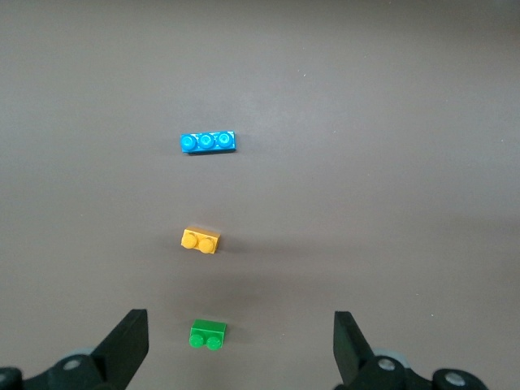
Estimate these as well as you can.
Direction to move the gripper sideways, toward the yellow block near [203, 240]: left.
For the blue brick near [215, 141] versus the yellow block near [203, 240] in the camera frame, the vertical direction is up.
Decreasing the gripper's distance from the blue brick near [215, 141] requires a lateral move to the left.
